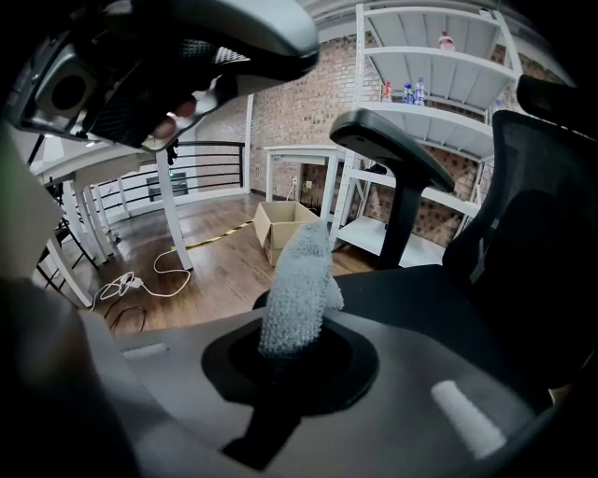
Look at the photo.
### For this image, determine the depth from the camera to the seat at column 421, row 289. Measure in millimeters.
159 mm

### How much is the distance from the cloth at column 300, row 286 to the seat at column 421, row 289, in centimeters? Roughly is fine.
21 cm

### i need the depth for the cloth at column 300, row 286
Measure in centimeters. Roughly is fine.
8 cm

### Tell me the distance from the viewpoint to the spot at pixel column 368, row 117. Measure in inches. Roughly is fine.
4 in

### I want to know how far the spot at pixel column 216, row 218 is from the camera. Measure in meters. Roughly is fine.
1.47 m

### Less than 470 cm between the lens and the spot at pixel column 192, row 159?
yes

